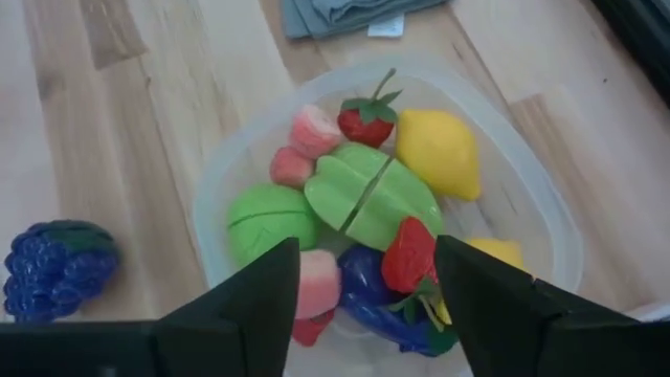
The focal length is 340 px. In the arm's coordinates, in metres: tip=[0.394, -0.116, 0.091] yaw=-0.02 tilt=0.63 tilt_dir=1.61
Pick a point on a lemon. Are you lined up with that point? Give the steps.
Lemon: pixel (440, 152)
Going straight down, the gripper lands at: (361, 261)
Offset right in the picture ≈ 0.042 m
Offset up in the picture ≈ 0.057 m
Picture right, in the arm's axes = (cos(yaw), sin(yaw)) = (cos(-0.02), sin(-0.02)) = (1.000, -0.020)
Picture up, in the arm's axes = (-sin(yaw), cos(yaw)) = (0.020, 1.000)
Move = offset right · picture right + offset up · picture up = 0.042 · (1.000, -0.020) + 0.057 · (0.020, 1.000) = (0.043, 0.056) m
Target = tip + move = (0.394, -0.116) + (0.043, 0.056) = (0.437, -0.060) m
Length of the move = √(0.043² + 0.056²) = 0.071 m
Lined up (within 0.02 m)? 0.071 ≥ 0.02, so no
